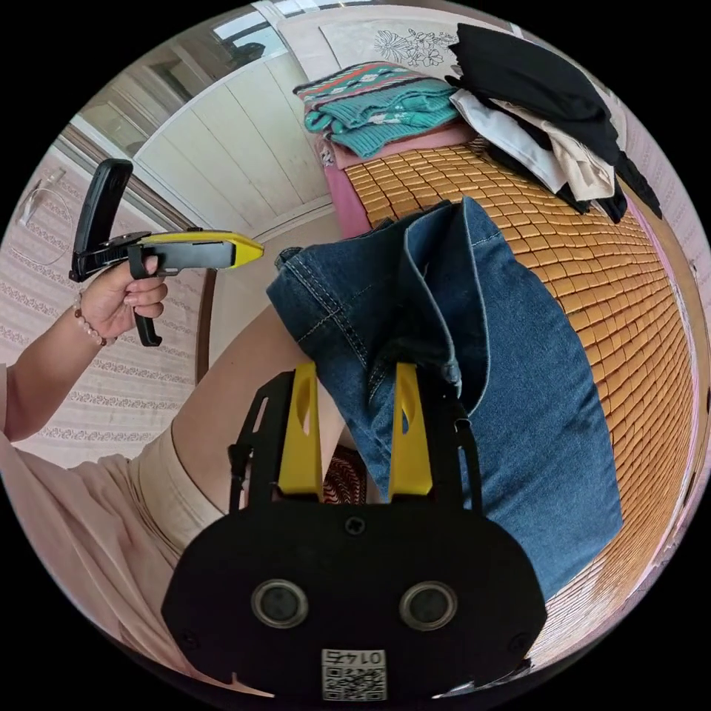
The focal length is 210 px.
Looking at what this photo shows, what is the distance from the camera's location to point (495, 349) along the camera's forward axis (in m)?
0.17

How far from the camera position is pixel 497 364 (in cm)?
16.6

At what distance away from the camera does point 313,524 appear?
0.04 m

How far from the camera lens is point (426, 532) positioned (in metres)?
0.04

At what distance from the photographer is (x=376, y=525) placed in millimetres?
44

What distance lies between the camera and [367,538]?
0.135 ft
